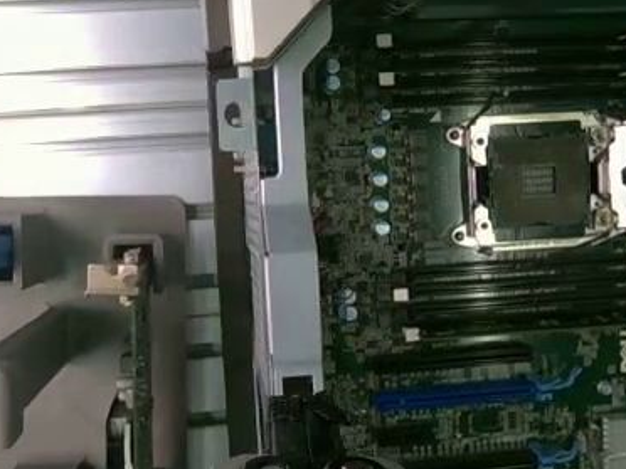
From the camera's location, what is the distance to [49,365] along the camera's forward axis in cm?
31.8

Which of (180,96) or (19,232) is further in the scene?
(180,96)

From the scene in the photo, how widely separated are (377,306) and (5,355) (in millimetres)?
195

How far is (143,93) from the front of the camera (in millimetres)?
367

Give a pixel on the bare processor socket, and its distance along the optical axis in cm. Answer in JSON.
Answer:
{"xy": [539, 182], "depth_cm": 37.7}

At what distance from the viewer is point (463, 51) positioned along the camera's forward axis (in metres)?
0.366

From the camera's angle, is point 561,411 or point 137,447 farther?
point 561,411

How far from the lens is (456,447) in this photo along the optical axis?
38.2 centimetres

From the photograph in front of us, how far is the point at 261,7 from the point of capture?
0.210m

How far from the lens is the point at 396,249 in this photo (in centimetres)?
37.0

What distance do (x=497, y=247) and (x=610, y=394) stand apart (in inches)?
4.27

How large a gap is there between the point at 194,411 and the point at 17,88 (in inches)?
8.20

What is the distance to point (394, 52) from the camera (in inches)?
14.08

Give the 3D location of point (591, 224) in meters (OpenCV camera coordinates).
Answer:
(0.156, -0.006, 0.382)

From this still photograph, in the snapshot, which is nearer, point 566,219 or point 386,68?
point 386,68

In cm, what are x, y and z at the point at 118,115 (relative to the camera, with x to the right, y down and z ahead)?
(-11.0, -6.7, 36.6)

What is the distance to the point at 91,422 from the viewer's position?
36.5 centimetres

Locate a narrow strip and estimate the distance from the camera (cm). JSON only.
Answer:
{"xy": [137, 375], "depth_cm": 29.7}

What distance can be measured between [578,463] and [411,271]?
0.149m
